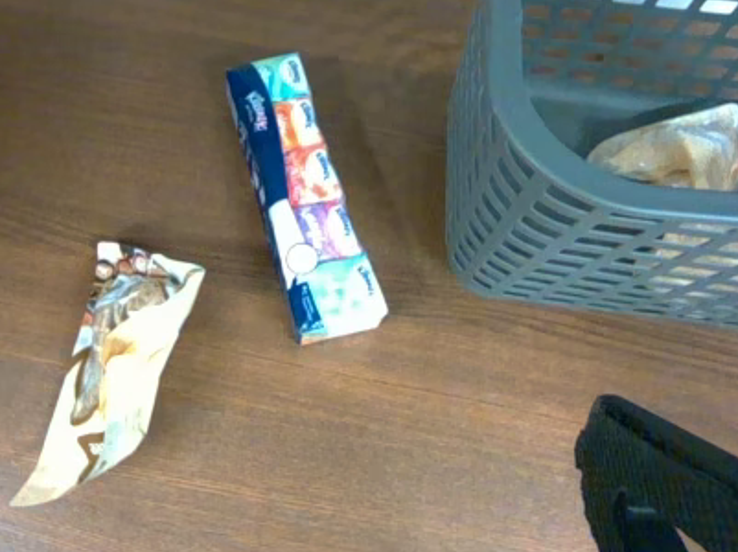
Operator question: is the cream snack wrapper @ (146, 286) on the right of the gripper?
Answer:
no
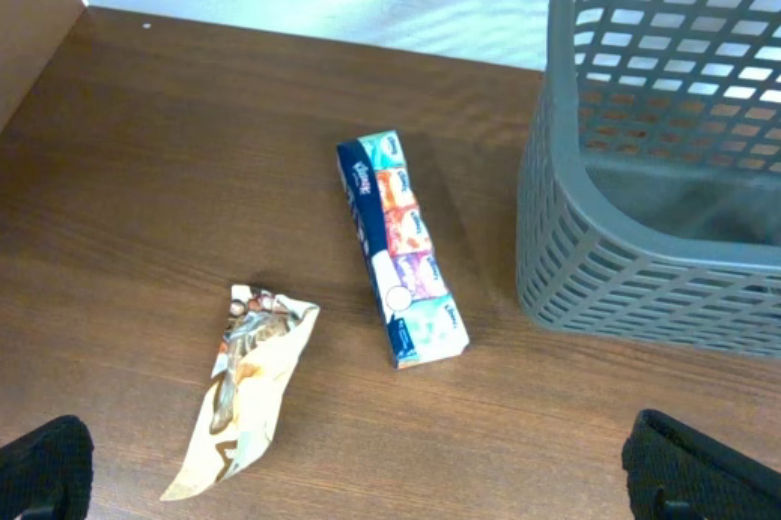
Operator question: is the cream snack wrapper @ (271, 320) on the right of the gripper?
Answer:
no
